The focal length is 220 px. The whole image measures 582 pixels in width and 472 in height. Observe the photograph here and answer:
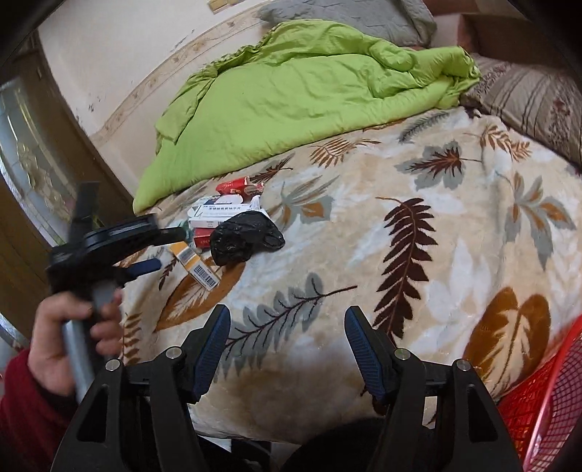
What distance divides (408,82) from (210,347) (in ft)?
2.227

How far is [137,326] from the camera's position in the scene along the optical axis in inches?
11.51

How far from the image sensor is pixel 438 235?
7.45 inches

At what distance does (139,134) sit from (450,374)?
4.538 feet

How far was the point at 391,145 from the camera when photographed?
362 mm

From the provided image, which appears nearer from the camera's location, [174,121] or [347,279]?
[347,279]

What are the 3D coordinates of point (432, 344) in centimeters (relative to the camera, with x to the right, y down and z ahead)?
(11.2, 7.2, 13.4)

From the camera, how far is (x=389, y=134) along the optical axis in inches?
15.57

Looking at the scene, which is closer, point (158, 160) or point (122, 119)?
point (158, 160)

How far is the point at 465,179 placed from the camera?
223 millimetres

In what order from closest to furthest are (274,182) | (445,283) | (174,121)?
(445,283), (274,182), (174,121)

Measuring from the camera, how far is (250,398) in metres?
0.169

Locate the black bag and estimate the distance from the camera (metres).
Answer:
(244, 236), 0.275 metres

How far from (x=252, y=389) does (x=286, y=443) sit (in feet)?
0.200

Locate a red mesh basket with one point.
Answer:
(538, 399)

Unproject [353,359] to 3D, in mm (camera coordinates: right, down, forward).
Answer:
(53, 86, 158)

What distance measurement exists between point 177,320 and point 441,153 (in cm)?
48.3

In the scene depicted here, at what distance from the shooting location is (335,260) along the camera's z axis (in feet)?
0.755

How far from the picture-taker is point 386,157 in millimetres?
336
